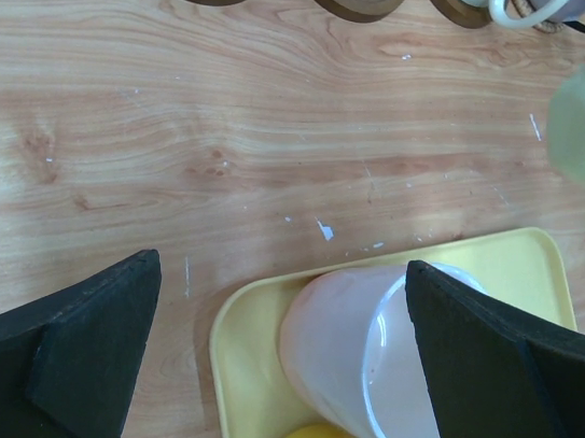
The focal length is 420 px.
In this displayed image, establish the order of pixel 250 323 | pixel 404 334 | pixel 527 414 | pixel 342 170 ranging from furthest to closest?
pixel 342 170 > pixel 404 334 > pixel 250 323 > pixel 527 414

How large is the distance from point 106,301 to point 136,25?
0.190 m

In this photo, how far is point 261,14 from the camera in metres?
0.273

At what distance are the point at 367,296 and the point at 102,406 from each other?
0.116 m

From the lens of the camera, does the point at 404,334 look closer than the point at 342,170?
Yes

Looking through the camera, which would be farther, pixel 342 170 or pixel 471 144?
pixel 471 144

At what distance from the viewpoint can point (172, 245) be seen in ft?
0.749

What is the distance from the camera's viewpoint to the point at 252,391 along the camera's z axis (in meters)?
0.234

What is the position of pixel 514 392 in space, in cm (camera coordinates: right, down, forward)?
(4.2, 3.3, 8.0)

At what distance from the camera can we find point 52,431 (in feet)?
0.269

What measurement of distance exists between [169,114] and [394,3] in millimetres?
197

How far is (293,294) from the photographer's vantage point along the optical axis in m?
0.252

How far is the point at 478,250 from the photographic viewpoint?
330 mm

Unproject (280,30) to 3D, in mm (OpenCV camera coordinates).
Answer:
(-8, -126, 278)

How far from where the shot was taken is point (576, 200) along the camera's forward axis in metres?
0.405

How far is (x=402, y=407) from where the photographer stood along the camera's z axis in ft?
0.751

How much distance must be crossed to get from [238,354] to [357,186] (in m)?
0.135

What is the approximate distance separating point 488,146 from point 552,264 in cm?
11.4

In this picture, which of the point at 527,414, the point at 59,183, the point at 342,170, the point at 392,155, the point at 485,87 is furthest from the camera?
the point at 485,87

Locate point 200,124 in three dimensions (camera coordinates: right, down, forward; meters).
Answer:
(-0.054, -0.056, 0.245)

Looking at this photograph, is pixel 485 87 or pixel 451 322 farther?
pixel 485 87

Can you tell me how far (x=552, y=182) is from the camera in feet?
1.283

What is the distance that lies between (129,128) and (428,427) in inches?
8.49
